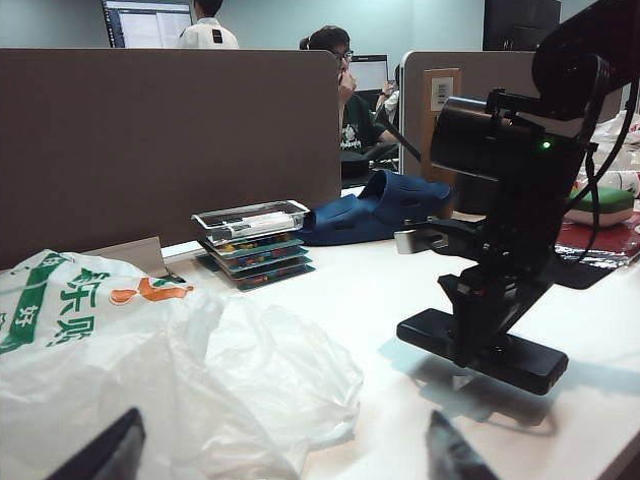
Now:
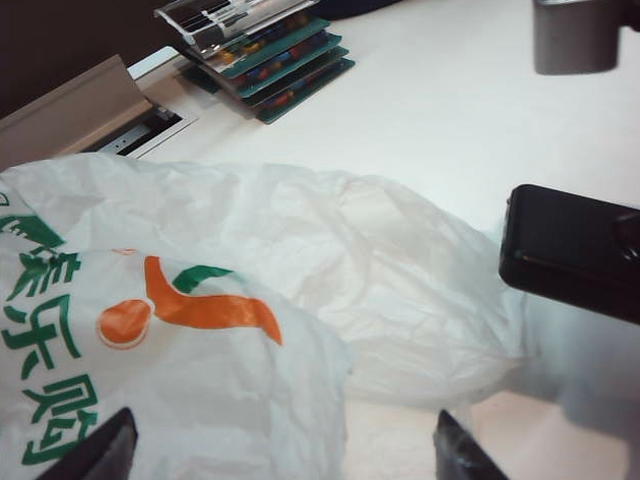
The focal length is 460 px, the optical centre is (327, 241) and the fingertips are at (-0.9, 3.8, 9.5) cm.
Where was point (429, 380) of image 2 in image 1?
[282, 413]
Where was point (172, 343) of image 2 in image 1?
[142, 305]
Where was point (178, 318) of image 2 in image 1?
[149, 296]
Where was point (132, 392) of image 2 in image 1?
[113, 327]
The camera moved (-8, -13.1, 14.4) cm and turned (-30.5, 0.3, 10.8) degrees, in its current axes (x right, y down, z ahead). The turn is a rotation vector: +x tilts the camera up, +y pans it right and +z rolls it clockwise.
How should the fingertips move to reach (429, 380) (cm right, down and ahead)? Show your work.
Same point in image 1: (282, 413)
Lens distortion: small
Without the rotation = (282, 413) rotated by (30.5, -0.3, -10.8) degrees = (291, 167)
Shift in y = 167 - 380 = -213 px
Pixels from centre = 167 - 241 = -74 px
Depth = (focal length * move down - pixels from centre * move ahead) / shift = (460 * (-13.1) - (-74) * 14.4) / (-213) = (-6026 - (-1065.6)) / (-213) = -4960.4 / (-213) = 23.3 cm
Right of the camera = (x - centre x) * depth / focal length = (429 - 327) * 23.3 / 460 = 5.2 cm
Down from the camera = (y - centre y) * depth / focal length = (380 - 241) * 23.3 / 460 = 7.0 cm
Offset = (right, down, depth) - fingertips = (5.2, 7.0, 23.3) - (-0.9, 3.8, 9.5) = (6.1, 3.2, 13.8) cm
Between the fingers? no
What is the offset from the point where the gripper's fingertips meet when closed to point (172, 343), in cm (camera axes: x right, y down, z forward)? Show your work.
Same point in image 1: (142, 305)
Lens distortion: small
Without the rotation = (142, 305) rotated by (30.5, -0.3, -10.8) degrees = (122, 89)
Shift in y = 89 - 343 = -254 px
Pixels from centre = 89 - 241 = -152 px
Depth = (focal length * move down - pixels from centre * move ahead) / shift = (460 * (-13.1) - (-152) * 14.4) / (-254) = (-6026 - (-2188.8)) / (-254) = -3837.2 / (-254) = 15.1 cm
Right of the camera = (x - centre x) * depth / focal length = (172 - 327) * 15.1 / 460 = -5.1 cm
Down from the camera = (y - centre y) * depth / focal length = (343 - 241) * 15.1 / 460 = 3.3 cm
Offset = (right, down, depth) - fingertips = (-5.1, 3.3, 15.1) - (-0.9, 3.8, 9.5) = (-4.2, -0.5, 5.6) cm
Between the fingers? no
